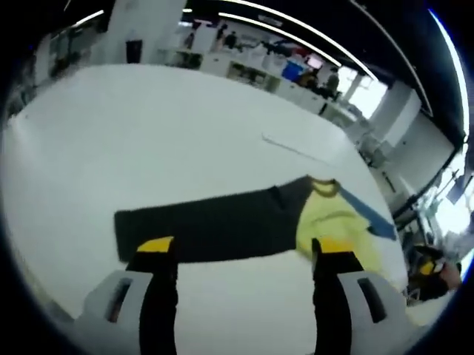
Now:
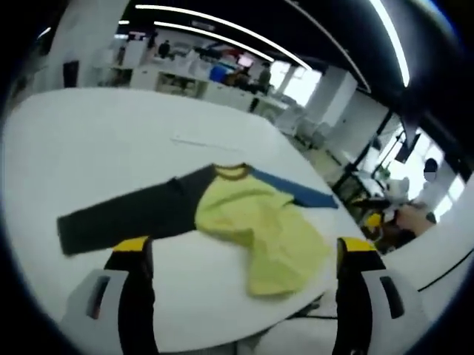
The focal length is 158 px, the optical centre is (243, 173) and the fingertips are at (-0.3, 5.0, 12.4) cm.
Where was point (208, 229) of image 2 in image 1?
[306, 251]
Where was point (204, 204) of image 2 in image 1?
[303, 221]
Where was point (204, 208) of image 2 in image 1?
[303, 226]
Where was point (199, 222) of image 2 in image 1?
[299, 242]
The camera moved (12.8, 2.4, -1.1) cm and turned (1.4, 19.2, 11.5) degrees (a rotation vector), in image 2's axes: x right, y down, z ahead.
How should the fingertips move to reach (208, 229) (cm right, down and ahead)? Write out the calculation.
In image 1: (306, 251)
Lens distortion: too large to triangulate
Depth by eye ~ 29.9 cm
Right of the camera ~ -7.1 cm
Down from the camera ~ 11.4 cm
Offset = (right, down, depth) - fingertips = (-7.1, 11.4, 29.9) - (-0.3, 5.0, 12.4) = (-6.8, 6.4, 17.5) cm
Would closing now pinch that exact spot? no
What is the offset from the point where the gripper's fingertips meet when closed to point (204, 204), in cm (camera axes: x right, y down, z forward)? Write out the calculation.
In image 1: (303, 221)
Lens distortion: too large to triangulate
Depth by eye ~ 34.3 cm
Right of the camera ~ -8.8 cm
Down from the camera ~ 7.0 cm
Offset = (right, down, depth) - fingertips = (-8.8, 7.0, 34.3) - (-0.3, 5.0, 12.4) = (-8.5, 2.0, 21.9) cm
Would closing now pinch that exact spot? no
